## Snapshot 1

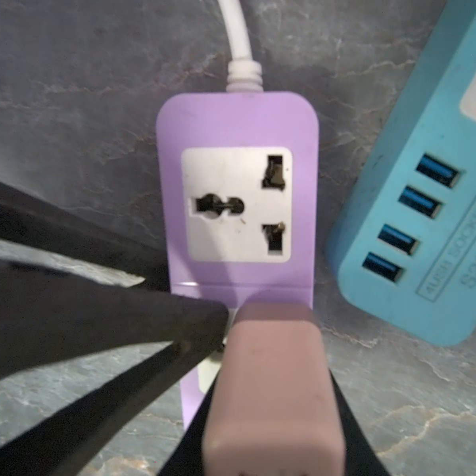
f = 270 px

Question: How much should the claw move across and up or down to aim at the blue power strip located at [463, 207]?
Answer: 0.058 meters right / 0.058 meters up

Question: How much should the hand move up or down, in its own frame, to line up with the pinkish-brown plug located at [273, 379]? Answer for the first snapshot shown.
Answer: 0.033 meters up

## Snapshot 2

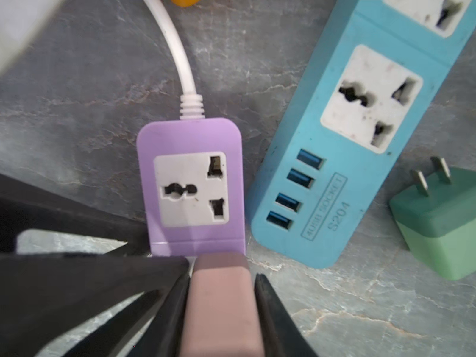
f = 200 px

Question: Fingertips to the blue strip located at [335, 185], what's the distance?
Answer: 0.071 meters

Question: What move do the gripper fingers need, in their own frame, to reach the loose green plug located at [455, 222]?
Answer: 0.121 meters right / 0.020 meters up / 0.017 meters forward

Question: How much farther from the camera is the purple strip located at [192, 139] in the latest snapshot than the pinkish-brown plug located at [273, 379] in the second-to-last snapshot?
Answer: 0.032 meters

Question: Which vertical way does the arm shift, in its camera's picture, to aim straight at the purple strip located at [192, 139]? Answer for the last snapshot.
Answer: up

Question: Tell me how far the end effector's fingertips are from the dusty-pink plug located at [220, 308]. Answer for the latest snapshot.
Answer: 0.026 meters

